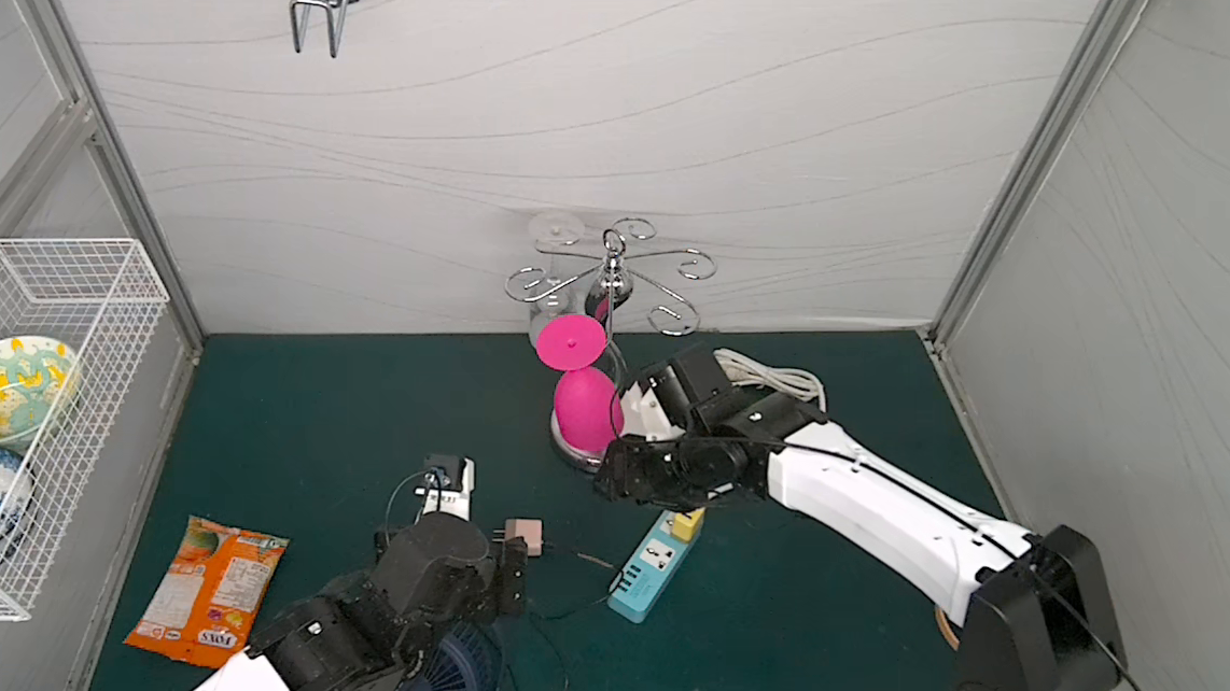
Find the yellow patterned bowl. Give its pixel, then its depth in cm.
(0, 392), 71.5 cm
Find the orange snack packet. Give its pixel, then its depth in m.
(214, 584), 0.935 m
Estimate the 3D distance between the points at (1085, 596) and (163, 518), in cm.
98.6
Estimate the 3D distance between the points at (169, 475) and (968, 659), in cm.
96.7
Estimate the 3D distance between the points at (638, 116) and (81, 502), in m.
0.754
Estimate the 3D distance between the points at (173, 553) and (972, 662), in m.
0.867
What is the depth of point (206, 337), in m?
1.249
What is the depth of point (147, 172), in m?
1.050
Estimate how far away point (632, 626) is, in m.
0.942
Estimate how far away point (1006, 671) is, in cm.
47.3
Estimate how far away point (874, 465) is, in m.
0.580
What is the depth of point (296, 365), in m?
1.206
